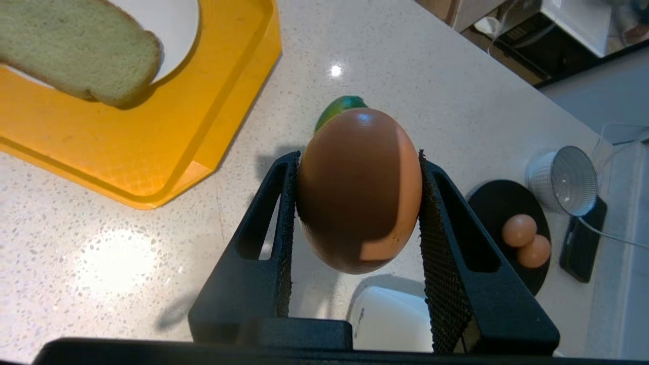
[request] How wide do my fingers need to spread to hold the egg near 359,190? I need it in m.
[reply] Approx. 0.039 m.
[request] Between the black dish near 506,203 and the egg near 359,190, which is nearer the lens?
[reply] The egg.
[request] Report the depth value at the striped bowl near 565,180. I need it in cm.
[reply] Approx. 54.9 cm.
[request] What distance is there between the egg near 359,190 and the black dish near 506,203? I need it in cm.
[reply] Approx. 51.3 cm.
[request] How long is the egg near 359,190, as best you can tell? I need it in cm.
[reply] Approx. 5.6 cm.
